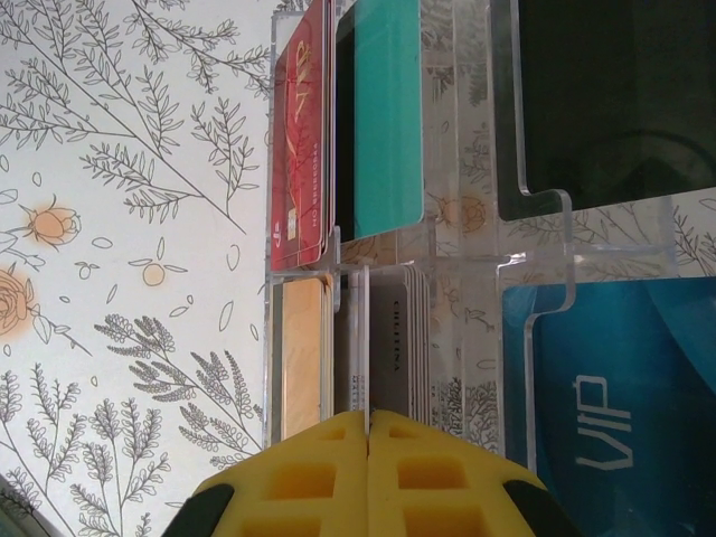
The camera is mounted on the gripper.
What's the depth to the spot at <391, 511>? Reply in plain English.
Answer:
Roughly 5.7 cm.
How far does the spot at <163, 449> lie from the point of view of this shot? Reply in plain English.
Answer:
Around 17.5 cm.
Find the distance between the spot at <24, 449> and the camera. Reply in plain English.
Answer:
That's 17.3 cm.
How much distance separates the camera from the spot at <255, 411>? Reply in plain English.
Answer:
Around 17.8 cm.
Please report the distance between the lens and the spot at <36, 176>. Reply in plain English.
Answer:
Around 18.4 cm.
What's the camera depth reading for the spot at <87, 369>? Reply in plain English.
Answer:
17.7 cm, roughly.
Could you estimate how far the spot at <446, 114> is from the camera? Reply in plain English.
Answer:
Its depth is about 19.4 cm.
What is the distance between the spot at <255, 411> and the spot at <391, 511>, measured point to point? Reply in plain English.
Answer:
It's about 13.3 cm.
